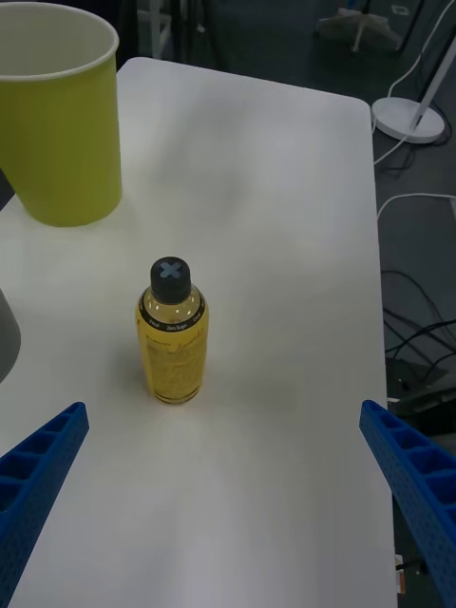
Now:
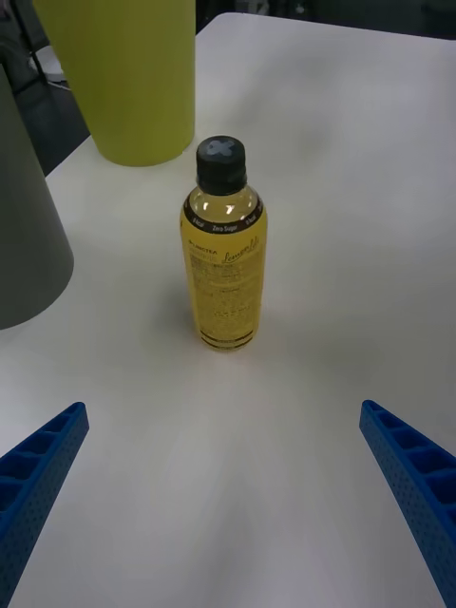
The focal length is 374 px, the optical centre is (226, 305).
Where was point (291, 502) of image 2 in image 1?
[247, 528]
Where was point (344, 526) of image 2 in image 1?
[290, 540]
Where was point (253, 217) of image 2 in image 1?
[198, 314]
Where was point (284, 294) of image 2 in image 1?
[221, 344]
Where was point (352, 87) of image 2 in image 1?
[259, 139]
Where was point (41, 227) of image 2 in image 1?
out of view
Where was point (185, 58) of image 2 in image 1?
[111, 133]
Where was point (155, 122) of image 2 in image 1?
[85, 189]
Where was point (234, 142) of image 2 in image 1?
[180, 264]
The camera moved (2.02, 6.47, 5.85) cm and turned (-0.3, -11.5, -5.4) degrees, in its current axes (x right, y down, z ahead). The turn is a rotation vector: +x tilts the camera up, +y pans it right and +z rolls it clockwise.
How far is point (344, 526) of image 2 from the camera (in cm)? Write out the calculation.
Match in image 1: (290, 540)
Lens distortion: small
Without the rotation = (290, 540) rotated by (0.3, 11.5, 5.4) degrees = (347, 558)
Disparity in y = 558 − 526 = 32 px
Pixels from centre = 558 − 305 = 253 px
Depth = (focal length × move down − pixels from centre × move ahead) / disparity = (374 × 6.47 − 253 × 5.85) / 32 = (2419.78 − 1480.05) / 32 = 939.73 / 32 = 29.4 cm
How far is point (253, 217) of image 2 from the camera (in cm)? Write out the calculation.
Match in image 1: (198, 314)
Lens distortion: small
Without the rotation = (198, 314) rotated by (0.3, 11.5, 5.4) degrees = (273, 313)
Disparity in y = 313 − 217 = 96 px
Pixels from centre = 313 − 305 = 8 px
Depth = (focal length × move down − pixels from centre × move ahead) / disparity = (374 × 6.47 − 8 × 5.85) / 96 = (2419.78 − 46.8) / 96 = 2372.98 / 96 = 24.7 cm
